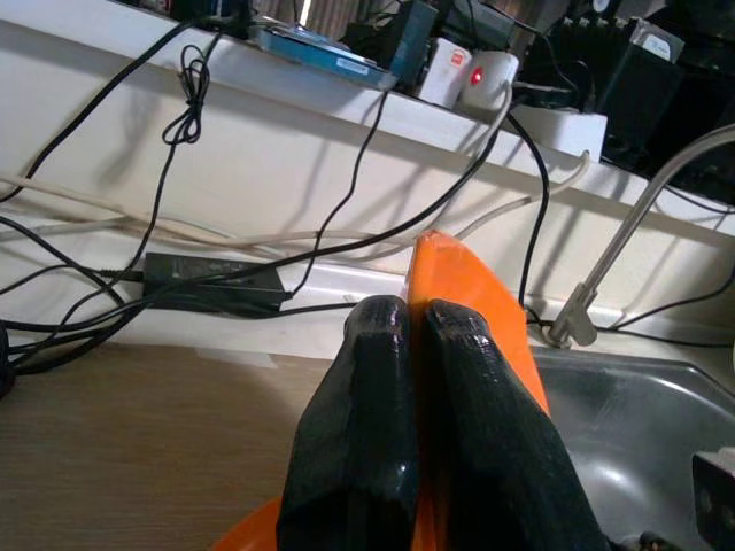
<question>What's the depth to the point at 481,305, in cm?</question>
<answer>15.5 cm</answer>
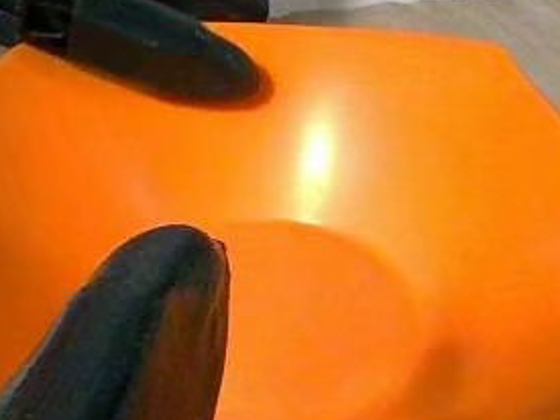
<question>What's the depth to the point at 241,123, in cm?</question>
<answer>29.4 cm</answer>
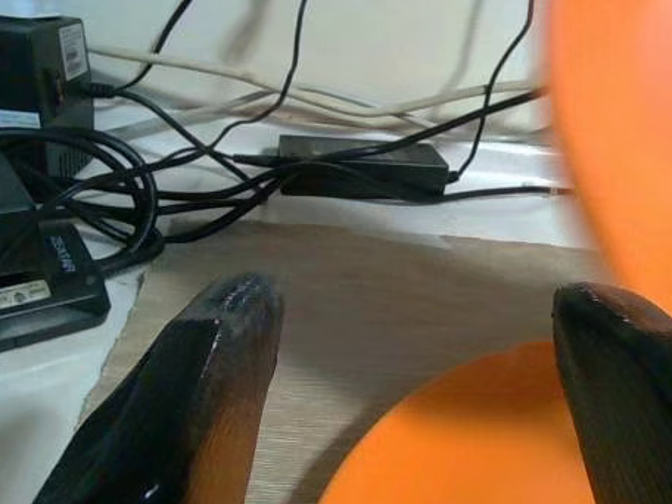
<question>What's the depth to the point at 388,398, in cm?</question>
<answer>26.8 cm</answer>
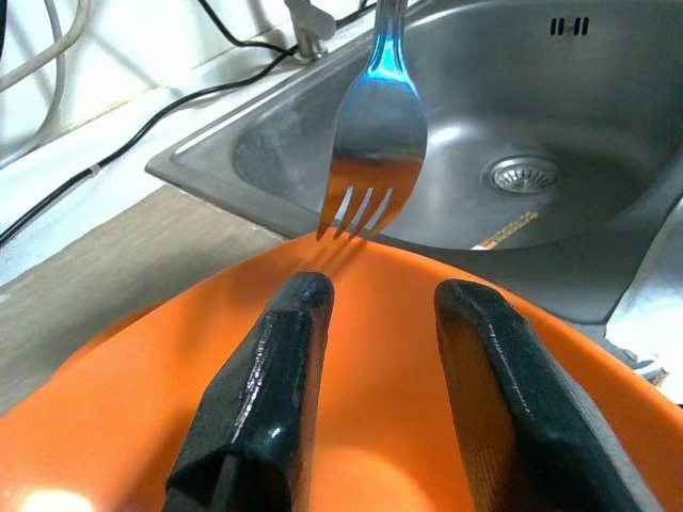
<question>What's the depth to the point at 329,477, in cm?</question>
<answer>16.4 cm</answer>
